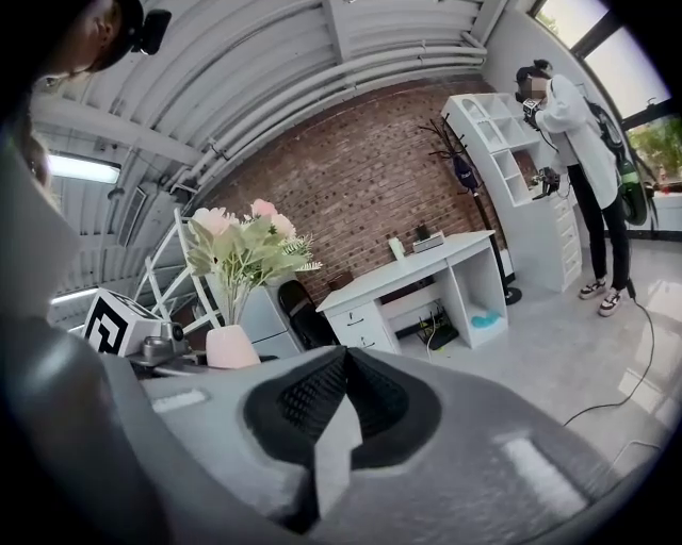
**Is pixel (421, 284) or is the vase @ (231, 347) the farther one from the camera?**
I think pixel (421, 284).

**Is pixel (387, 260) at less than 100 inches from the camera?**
yes

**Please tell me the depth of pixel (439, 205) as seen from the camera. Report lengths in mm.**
1328 millimetres or so.

